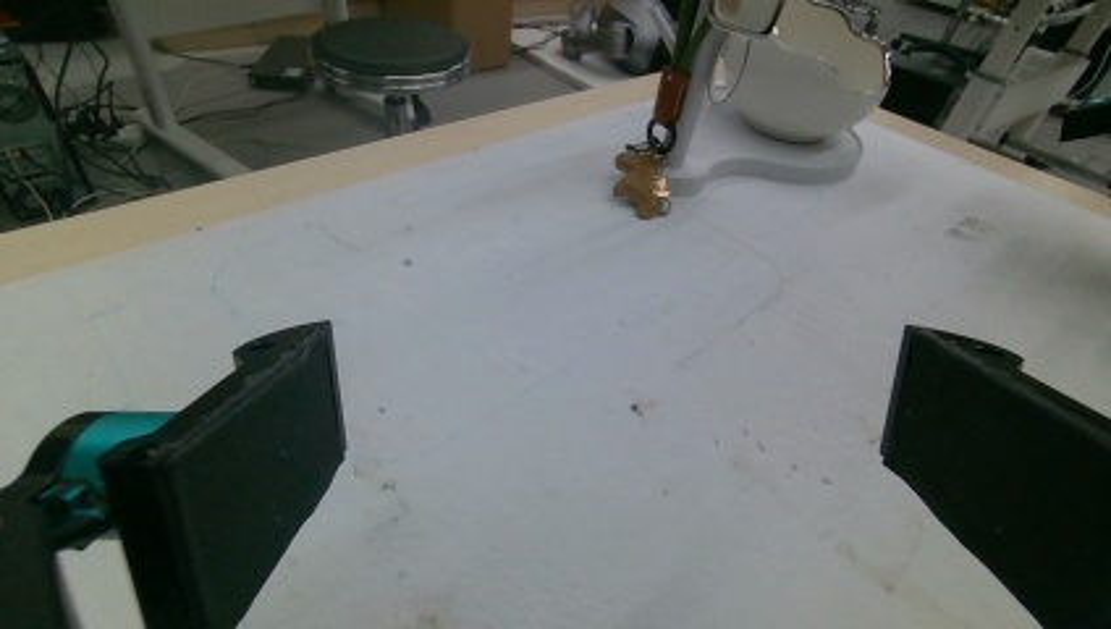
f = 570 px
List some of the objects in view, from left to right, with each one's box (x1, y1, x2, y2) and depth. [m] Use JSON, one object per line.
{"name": "round black stool", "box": [312, 18, 469, 136], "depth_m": 1.057}
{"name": "brown animal figurine", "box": [613, 149, 671, 220], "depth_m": 0.404}

